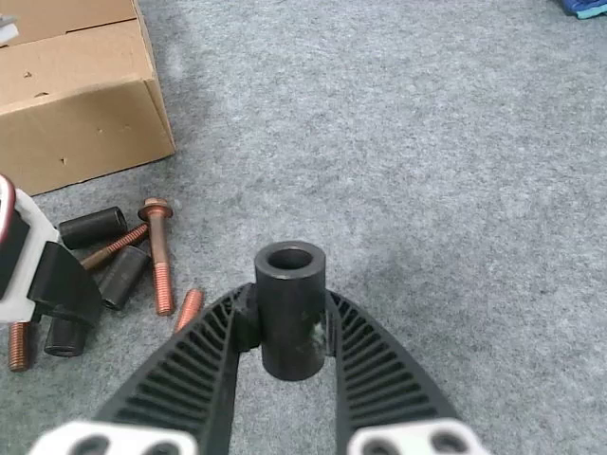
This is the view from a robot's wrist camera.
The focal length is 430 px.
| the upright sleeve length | 4 cm. |
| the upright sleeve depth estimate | 11 cm. |
